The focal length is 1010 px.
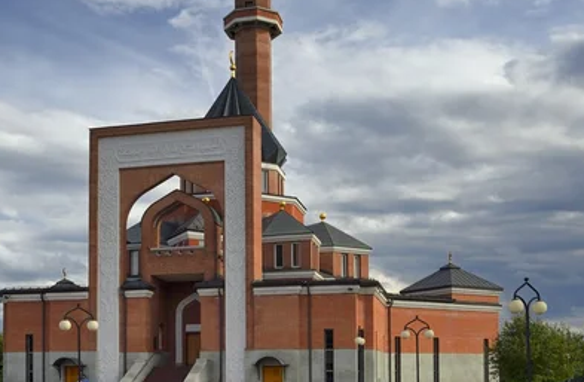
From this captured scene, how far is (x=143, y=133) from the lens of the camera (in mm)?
53778

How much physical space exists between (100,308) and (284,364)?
10771 mm

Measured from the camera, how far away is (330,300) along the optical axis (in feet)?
161

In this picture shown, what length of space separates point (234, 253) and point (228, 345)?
4642 mm

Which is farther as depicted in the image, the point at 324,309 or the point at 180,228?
the point at 180,228

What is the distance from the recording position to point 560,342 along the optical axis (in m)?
56.4

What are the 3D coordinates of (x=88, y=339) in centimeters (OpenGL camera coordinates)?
(-1078, -787, -5291)

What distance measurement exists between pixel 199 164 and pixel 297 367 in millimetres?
11865

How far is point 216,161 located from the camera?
52560 millimetres

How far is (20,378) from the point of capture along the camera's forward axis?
5415cm

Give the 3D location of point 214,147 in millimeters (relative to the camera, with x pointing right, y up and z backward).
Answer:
(-4050, 2258, -52682)

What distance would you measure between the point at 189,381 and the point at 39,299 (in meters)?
11.2

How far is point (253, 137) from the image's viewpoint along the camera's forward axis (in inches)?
2051

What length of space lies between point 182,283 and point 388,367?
12.1 m

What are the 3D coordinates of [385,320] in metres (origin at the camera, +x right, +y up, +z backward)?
(5.04, -6.97, -54.61)

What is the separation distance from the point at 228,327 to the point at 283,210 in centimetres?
1060

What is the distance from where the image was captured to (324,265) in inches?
2366

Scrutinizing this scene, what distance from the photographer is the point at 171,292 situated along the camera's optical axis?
183 ft

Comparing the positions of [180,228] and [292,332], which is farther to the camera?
[180,228]

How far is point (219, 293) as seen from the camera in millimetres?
50874
